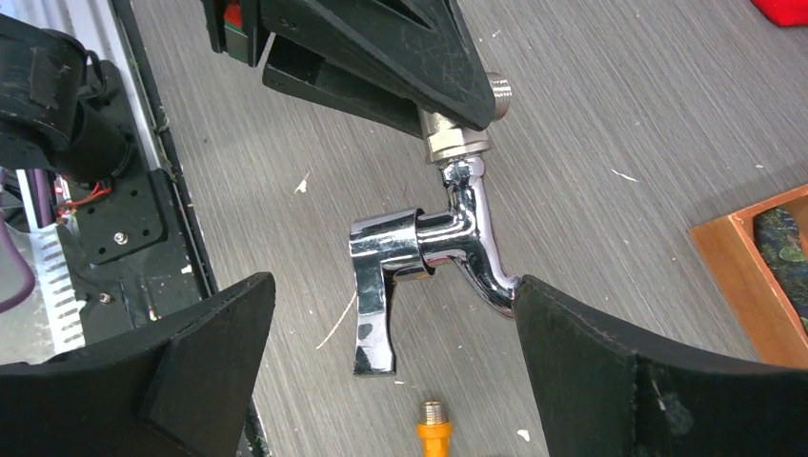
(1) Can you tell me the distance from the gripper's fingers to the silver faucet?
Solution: 1.6 cm
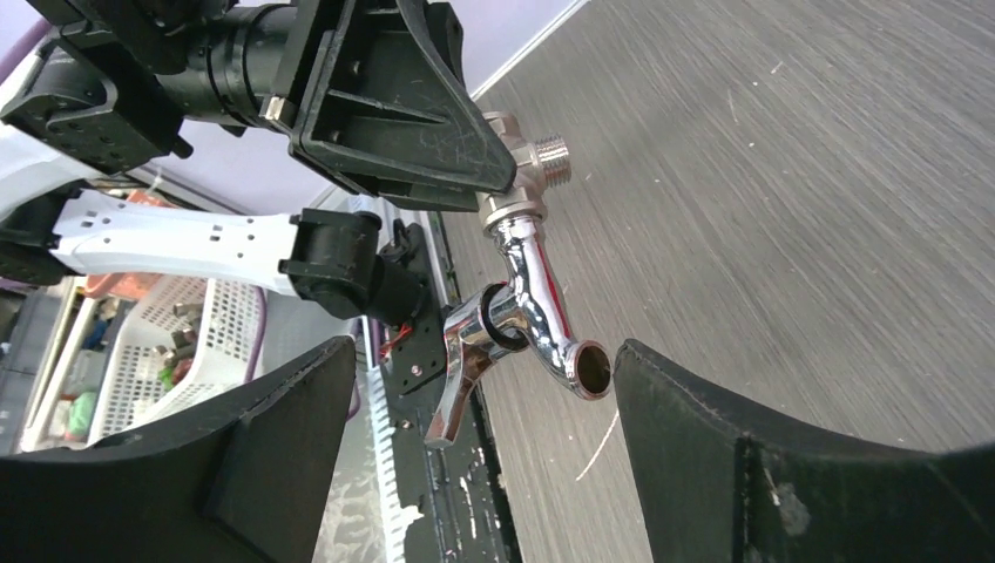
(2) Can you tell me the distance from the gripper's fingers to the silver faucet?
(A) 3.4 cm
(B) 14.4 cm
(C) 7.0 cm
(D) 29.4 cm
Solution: (A)
